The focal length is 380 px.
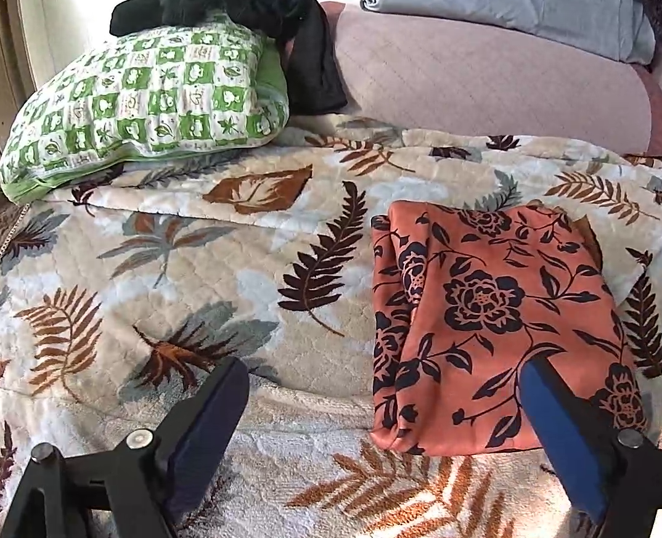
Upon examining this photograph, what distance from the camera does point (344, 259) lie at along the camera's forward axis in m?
0.411

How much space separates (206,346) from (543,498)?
0.318 metres

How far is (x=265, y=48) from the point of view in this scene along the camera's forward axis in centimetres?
58.5

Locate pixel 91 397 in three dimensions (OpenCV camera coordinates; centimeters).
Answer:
(-22.0, 11.5, 27.9)

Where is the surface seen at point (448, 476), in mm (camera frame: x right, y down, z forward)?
(84, 159, 246)

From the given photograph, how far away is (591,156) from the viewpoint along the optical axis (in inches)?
21.35

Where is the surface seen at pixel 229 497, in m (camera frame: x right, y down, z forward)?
(-0.081, 0.169, 0.239)

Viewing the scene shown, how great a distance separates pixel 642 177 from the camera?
1.676ft

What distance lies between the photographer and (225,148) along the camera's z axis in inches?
20.35

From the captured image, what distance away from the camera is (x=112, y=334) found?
33.6cm

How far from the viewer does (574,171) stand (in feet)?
1.740

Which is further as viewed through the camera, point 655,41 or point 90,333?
point 655,41

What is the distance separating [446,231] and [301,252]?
16.1 cm

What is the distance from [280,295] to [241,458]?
0.555 feet

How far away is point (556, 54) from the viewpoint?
1.738 feet

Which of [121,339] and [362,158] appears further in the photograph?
[362,158]

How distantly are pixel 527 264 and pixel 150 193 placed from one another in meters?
0.470

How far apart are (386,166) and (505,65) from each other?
296mm

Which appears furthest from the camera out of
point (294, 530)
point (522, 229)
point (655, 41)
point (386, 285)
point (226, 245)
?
point (655, 41)

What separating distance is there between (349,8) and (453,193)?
0.468 metres

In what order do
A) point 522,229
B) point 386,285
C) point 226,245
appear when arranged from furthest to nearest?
point 226,245, point 522,229, point 386,285

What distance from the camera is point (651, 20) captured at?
0.487 meters
